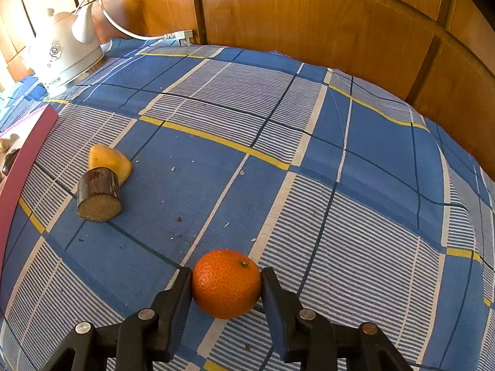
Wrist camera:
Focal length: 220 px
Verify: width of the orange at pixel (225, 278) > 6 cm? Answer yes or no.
no
